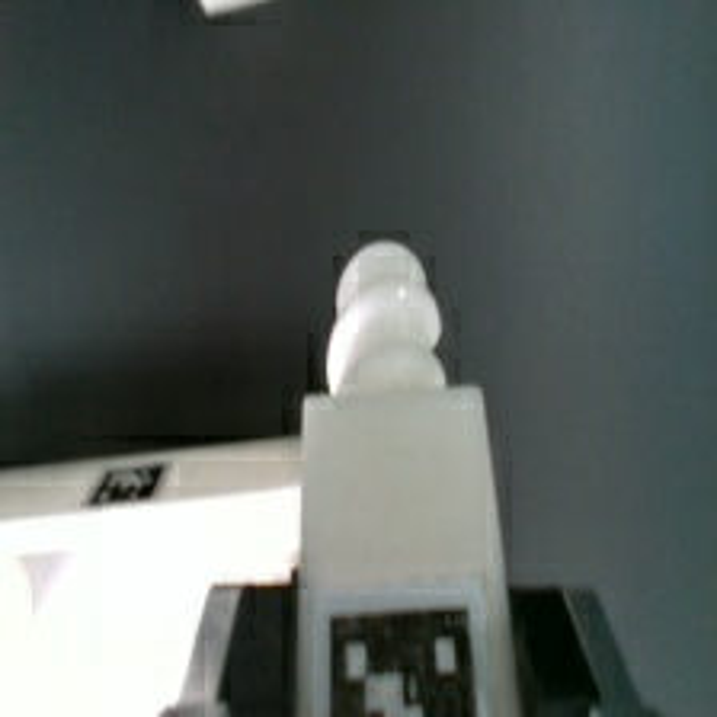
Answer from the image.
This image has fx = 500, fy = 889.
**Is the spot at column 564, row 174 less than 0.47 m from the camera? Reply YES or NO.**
YES.

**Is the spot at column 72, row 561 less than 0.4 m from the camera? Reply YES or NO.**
YES.

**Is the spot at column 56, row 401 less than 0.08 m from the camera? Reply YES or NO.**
NO.

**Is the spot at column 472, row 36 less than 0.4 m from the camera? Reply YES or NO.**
YES.

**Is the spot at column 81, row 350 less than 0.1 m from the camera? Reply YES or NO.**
NO.

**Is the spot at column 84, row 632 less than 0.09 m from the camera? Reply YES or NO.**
NO.

